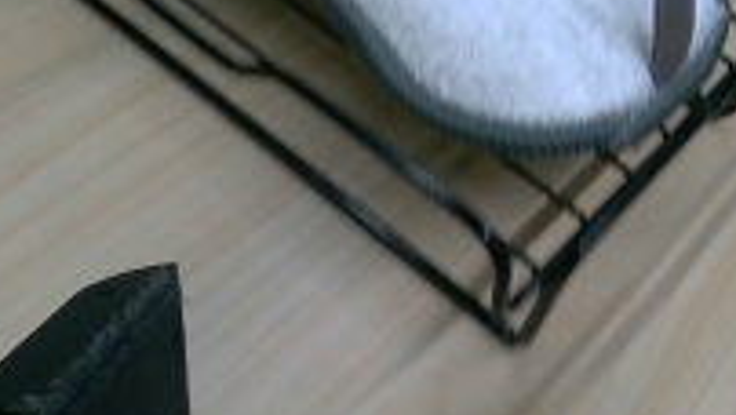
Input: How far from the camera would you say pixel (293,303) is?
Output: The camera is 0.188 m from pixel (293,303).
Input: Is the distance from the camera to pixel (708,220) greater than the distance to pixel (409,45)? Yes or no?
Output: Yes
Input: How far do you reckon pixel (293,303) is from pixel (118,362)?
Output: About 0.112 m, straight-line.
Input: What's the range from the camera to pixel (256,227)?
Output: 0.200 m, roughly.
